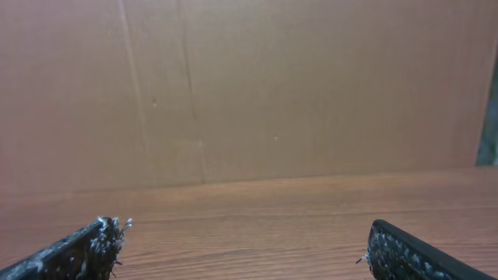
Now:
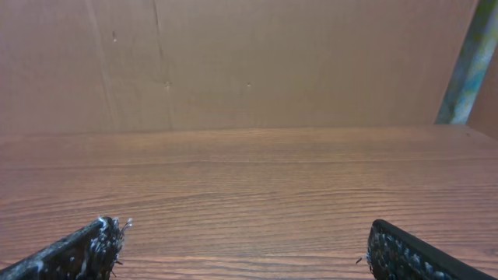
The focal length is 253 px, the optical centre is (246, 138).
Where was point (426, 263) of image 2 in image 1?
on the gripper
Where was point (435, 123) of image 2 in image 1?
[476, 165]
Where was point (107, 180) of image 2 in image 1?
[147, 236]
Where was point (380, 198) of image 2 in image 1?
hidden
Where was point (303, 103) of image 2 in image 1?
[331, 151]
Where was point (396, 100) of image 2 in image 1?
[427, 143]
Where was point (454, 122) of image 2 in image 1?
[497, 163]
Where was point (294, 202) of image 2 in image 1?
[330, 259]
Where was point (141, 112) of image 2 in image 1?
[176, 167]
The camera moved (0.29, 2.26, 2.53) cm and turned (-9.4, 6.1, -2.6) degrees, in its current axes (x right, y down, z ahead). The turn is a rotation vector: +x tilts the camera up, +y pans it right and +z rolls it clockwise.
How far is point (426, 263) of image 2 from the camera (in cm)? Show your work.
Match in image 1: it moves with the camera, so can't triangulate
Depth by eye: about 6.7 cm
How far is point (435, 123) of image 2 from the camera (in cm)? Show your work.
Match in image 1: (476, 165)
Lens distortion: small
Without the rotation = (476, 165) rotated by (9.4, -6.1, 2.6) degrees = (429, 132)
Disparity in y = 132 - 123 = 9 px, too small to triangulate
Depth by eye: about 64.7 cm
